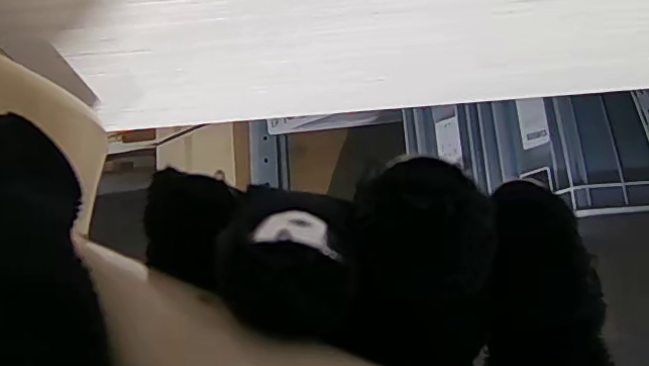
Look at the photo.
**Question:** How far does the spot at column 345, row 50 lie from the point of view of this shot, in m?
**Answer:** 0.246

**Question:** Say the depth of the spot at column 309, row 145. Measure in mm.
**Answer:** 464

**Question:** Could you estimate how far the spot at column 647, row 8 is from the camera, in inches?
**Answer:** 9.2

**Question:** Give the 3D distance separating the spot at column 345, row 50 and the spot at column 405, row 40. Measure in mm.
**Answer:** 27

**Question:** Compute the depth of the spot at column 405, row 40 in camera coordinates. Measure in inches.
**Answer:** 9.6

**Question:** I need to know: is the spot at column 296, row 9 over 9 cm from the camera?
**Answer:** Yep.

